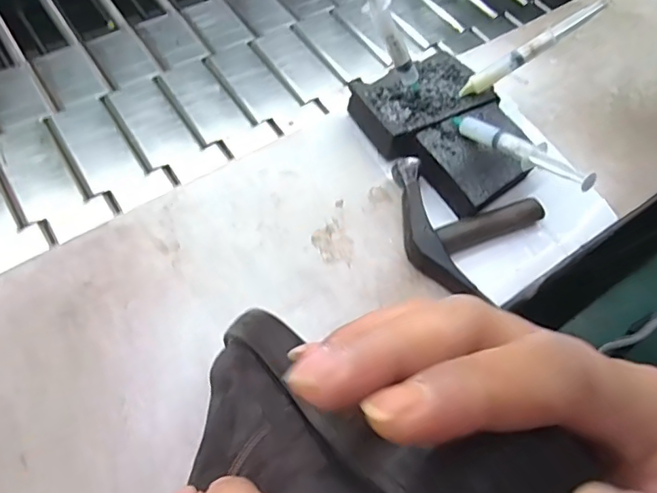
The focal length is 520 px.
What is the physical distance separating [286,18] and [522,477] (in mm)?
666

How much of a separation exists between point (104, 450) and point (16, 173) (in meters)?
0.313

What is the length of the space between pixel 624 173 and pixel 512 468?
18.29 inches

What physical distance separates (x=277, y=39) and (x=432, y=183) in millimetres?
312

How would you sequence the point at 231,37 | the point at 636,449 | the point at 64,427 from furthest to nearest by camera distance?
the point at 231,37
the point at 64,427
the point at 636,449

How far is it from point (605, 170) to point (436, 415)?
47.6cm

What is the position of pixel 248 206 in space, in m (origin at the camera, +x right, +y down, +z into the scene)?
(-0.071, -0.036, 0.460)

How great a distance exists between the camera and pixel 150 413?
1.198 feet

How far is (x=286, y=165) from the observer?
1.587ft

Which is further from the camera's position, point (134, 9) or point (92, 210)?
point (134, 9)

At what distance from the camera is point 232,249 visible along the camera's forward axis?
43.5 centimetres

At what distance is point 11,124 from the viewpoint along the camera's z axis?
1.809ft

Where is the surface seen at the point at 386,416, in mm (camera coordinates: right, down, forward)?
(13, 38, 117)

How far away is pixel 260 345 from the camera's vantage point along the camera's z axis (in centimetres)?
26.2

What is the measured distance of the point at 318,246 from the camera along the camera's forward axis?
1.458 feet

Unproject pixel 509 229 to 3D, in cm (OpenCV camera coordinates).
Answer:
(15.7, -1.5, 45.2)

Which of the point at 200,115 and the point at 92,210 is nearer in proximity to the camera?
the point at 92,210

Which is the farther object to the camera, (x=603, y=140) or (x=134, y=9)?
(x=134, y=9)

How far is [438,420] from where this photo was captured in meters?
0.116

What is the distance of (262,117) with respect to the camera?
58.8cm

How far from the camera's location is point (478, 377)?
12.1 centimetres

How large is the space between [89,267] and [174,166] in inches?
6.58

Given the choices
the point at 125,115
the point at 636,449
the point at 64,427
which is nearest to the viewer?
the point at 636,449
